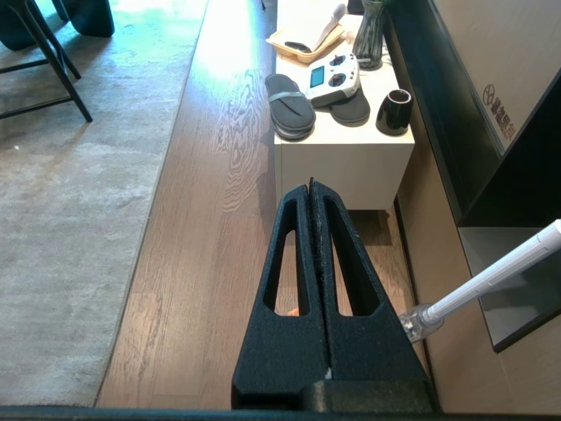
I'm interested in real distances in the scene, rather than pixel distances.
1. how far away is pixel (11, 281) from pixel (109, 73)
1.17 metres
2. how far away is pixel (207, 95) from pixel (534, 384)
1.64 metres
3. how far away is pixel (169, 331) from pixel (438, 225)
0.82 metres
